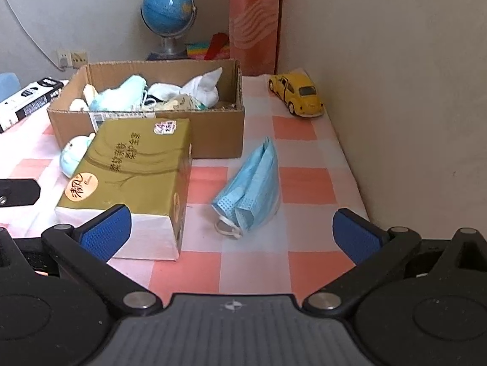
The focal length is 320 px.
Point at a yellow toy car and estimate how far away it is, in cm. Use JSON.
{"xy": [299, 94], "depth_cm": 43.0}
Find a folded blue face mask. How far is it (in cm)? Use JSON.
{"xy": [250, 189], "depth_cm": 24.5}
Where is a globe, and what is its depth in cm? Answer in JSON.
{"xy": [168, 16], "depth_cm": 105.8}
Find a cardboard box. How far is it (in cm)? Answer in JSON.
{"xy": [219, 130], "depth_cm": 33.2}
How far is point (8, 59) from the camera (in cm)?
129.6
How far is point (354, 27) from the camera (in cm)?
33.7
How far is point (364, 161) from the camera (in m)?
0.314
